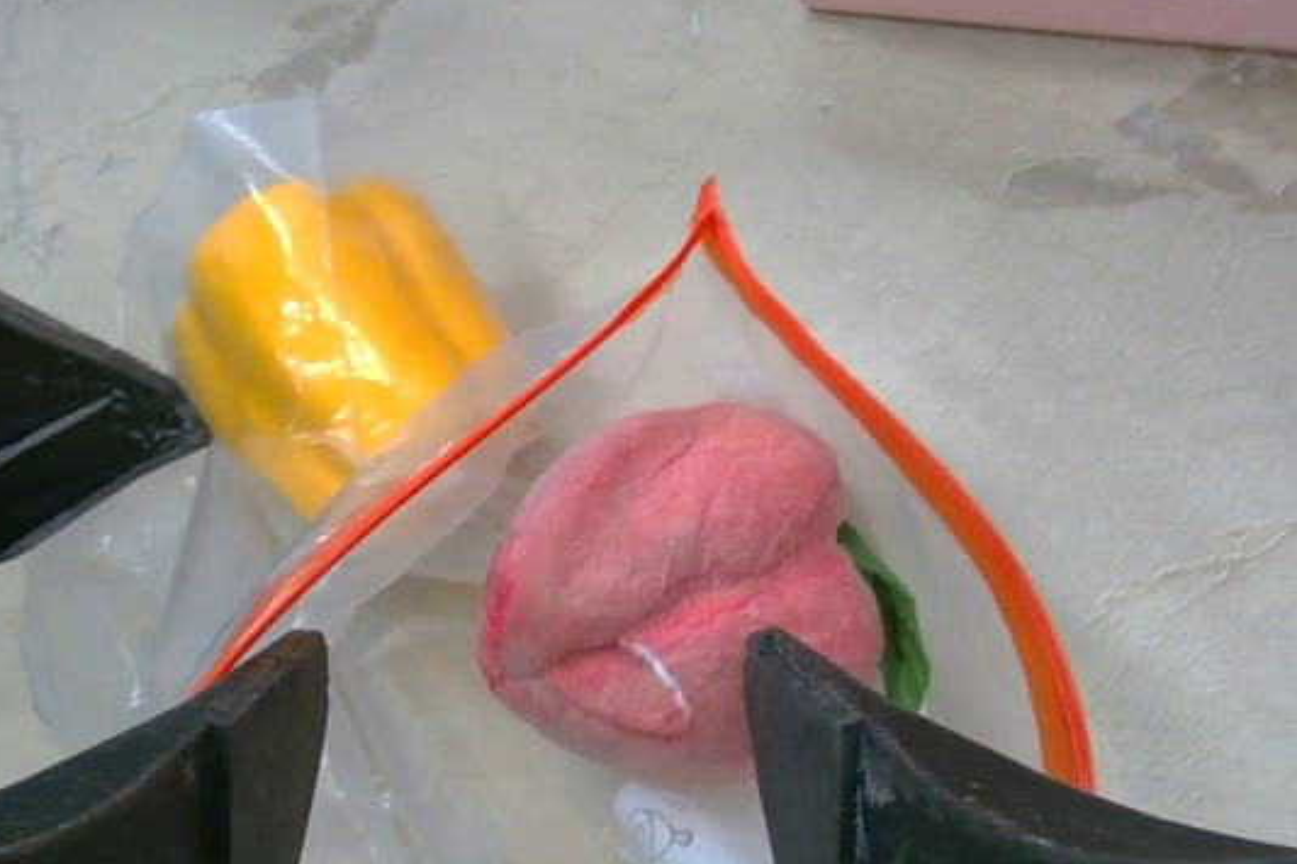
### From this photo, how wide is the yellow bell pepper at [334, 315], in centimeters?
7.4

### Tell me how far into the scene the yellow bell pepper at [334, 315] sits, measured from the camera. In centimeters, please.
20.7

